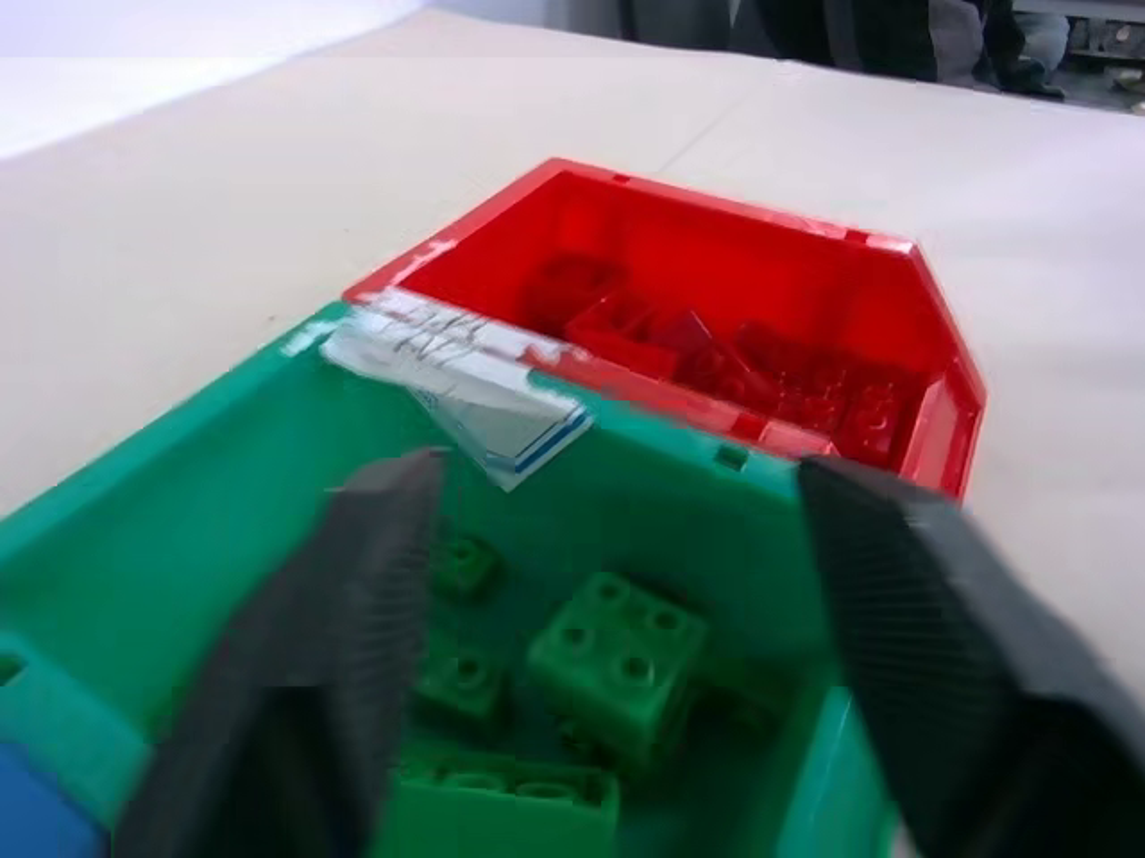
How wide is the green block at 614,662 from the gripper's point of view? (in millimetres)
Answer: Best guess: 39 mm.
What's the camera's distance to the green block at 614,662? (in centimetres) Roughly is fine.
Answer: Looks like 16 cm.
